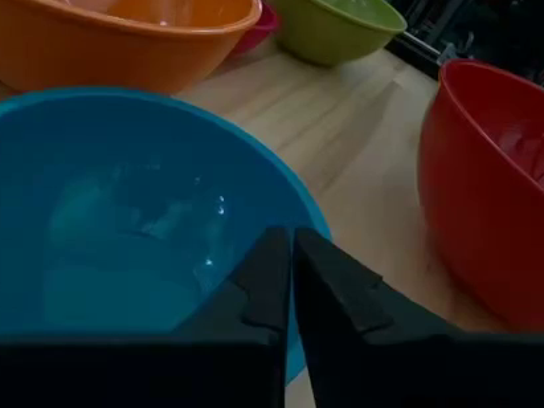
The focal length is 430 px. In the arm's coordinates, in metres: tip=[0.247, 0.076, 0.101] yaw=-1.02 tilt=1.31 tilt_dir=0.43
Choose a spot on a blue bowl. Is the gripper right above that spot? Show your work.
Blue bowl: pixel (91, 200)
Spot straight below the gripper: below the picture
Offset right in the picture ≈ -0.064 m
Offset up in the picture ≈ 0.084 m
Picture right, in the arm's axes = (cos(yaw), sin(yaw)) = (cos(-1.02), sin(-1.02)) = (0.523, -0.852)
Picture up, in the arm's axes = (-sin(yaw), cos(yaw)) = (0.852, 0.523)
Move = offset right × picture right + offset up × picture up = -0.064 × (0.523, -0.852) + 0.084 × (0.852, 0.523) = (0.038, 0.098) m
Target = tip + move = (0.247, 0.076) + (0.038, 0.098) = (0.285, 0.174) m
Length of the move = √(0.038² + 0.098²) = 0.105 m
Lined up (within 0.02 m)? 0.105 ≥ 0.02, so no
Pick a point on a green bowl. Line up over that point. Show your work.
Green bowl: pixel (342, 23)
Spot straight below the gripper: below the picture
Offset right in the picture ≈ 0.091 m
Offset up in the picture ≈ 0.370 m
Picture right, in the arm's axes = (cos(yaw), sin(yaw)) = (cos(-1.02), sin(-1.02)) = (0.523, -0.852)
Picture up, in the arm's axes = (-sin(yaw), cos(yaw)) = (0.852, 0.523)
Move = offset right × picture right + offset up × picture up = 0.091 × (0.523, -0.852) + 0.370 × (0.852, 0.523) = (0.363, 0.116) m
Target = tip + move = (0.247, 0.076) + (0.363, 0.116) = (0.610, 0.192) m
Length of the move = √(0.363² + 0.116²) = 0.381 m
Lined up to begin with (within 0.02 m)? 0.381 ≥ 0.02, so no
